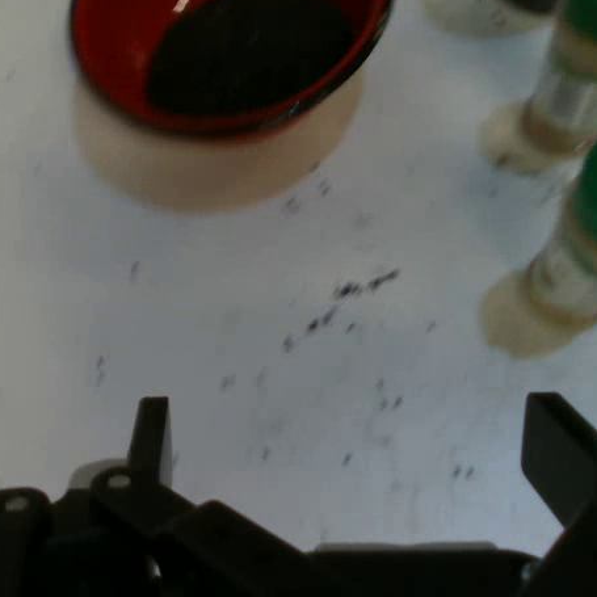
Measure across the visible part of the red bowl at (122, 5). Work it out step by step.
Physical size: about 13.8 cm
Edges: (75, 51), (370, 51)
Size in pixels = 370 - 75 = 295 px
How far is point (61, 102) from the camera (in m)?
0.444
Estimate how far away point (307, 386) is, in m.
0.352
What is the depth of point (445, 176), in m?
0.380
